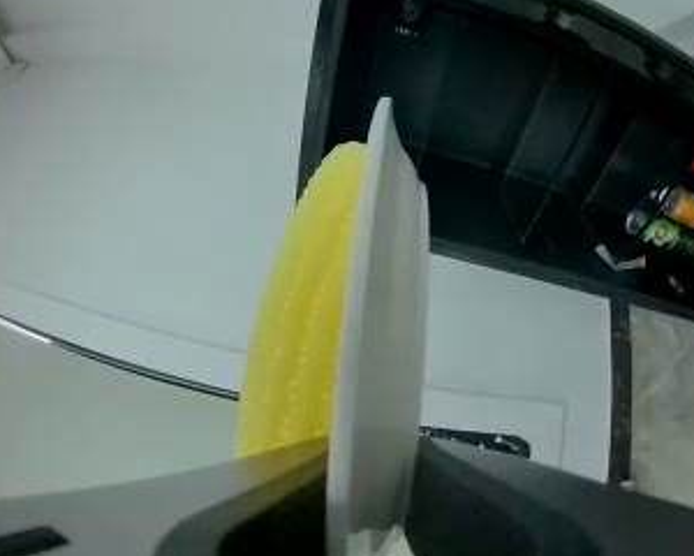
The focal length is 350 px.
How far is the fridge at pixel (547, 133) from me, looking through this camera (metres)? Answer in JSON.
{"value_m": 0.623}
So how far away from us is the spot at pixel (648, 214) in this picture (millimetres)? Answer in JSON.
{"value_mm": 575}
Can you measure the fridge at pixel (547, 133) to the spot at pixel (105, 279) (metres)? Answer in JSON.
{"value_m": 1.194}
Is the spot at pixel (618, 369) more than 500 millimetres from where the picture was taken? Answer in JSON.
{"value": true}
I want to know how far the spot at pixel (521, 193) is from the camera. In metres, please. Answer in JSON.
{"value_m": 0.673}
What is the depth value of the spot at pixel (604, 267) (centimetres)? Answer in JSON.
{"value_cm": 55.6}
